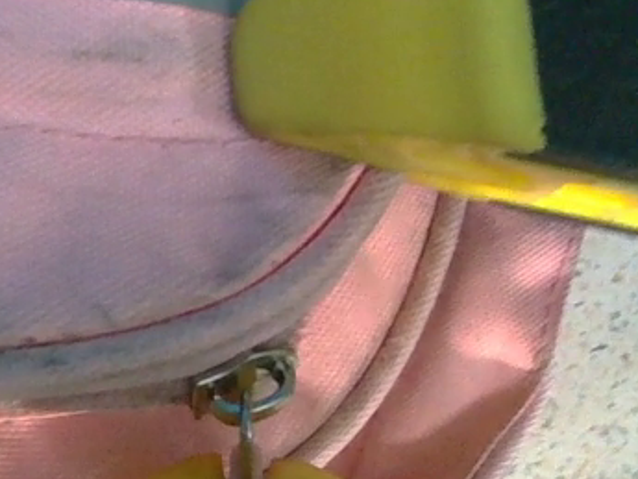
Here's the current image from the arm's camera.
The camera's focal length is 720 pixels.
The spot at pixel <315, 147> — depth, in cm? Approx. 8.8 centimetres
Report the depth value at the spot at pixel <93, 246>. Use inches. Approx. 3.4 inches
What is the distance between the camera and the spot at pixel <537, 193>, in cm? Approx. 7.9 centimetres
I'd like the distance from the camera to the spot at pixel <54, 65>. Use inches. Approx. 3.4 inches
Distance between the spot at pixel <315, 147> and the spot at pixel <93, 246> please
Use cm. Approx. 3.0 centimetres
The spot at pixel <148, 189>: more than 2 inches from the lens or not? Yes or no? Yes
